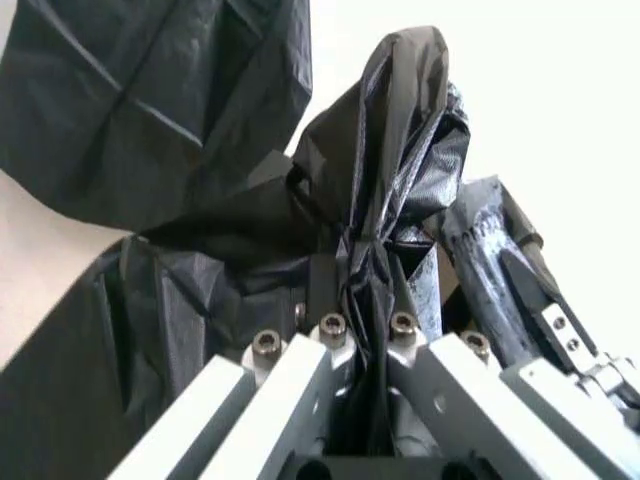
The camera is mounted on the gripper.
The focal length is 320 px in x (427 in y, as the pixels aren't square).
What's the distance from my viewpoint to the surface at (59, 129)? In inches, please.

12.5 inches

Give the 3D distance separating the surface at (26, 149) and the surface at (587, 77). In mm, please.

709 millimetres

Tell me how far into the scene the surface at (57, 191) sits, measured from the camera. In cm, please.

33.6 centimetres

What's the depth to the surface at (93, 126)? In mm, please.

326 millimetres

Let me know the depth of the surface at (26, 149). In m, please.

0.313 metres

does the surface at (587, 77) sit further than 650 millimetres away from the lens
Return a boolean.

false

